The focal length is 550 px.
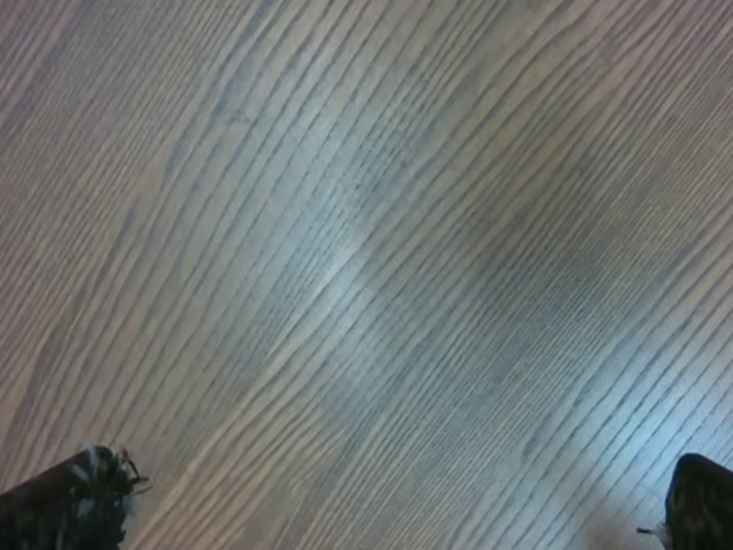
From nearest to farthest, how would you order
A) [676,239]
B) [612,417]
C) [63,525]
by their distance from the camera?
1. [63,525]
2. [676,239]
3. [612,417]

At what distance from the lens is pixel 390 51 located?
0.31m

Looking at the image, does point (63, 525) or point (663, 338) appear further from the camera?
point (663, 338)

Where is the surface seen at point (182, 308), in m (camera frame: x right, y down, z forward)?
(-0.114, 0.021, 0.350)

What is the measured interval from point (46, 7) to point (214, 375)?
0.780 ft

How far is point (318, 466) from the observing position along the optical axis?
0.36 meters

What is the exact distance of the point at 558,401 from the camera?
13.23 inches

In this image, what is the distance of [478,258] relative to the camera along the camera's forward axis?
1.073ft

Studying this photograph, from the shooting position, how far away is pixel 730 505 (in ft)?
0.24

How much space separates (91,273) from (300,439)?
0.550 feet

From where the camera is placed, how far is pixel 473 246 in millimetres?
326

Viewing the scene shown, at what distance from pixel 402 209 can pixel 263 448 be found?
179 mm

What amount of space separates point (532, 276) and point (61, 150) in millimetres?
294

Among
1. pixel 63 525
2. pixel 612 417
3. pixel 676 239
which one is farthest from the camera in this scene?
pixel 612 417

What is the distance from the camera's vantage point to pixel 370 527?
1.186ft

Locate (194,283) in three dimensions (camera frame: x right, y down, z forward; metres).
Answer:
(-0.106, 0.005, 0.346)

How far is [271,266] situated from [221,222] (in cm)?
4.0

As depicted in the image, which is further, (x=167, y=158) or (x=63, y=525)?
(x=167, y=158)

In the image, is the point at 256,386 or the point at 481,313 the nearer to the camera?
the point at 481,313

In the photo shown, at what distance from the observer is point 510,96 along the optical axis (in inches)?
12.23

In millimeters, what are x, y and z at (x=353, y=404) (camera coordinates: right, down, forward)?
(-7, 83, 349)

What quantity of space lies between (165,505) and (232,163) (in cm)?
23.1

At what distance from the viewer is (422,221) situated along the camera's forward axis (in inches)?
12.87
